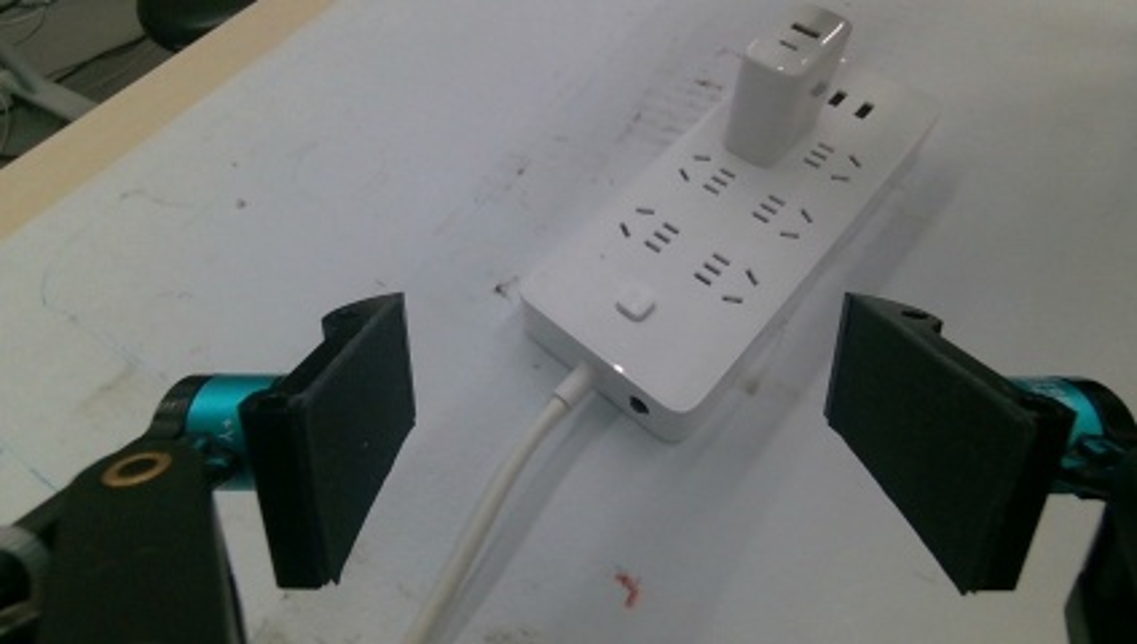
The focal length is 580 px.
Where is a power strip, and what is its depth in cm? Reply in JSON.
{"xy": [658, 299], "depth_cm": 23.0}
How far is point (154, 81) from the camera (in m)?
0.393
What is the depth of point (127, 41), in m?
1.513
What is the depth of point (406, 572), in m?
0.209
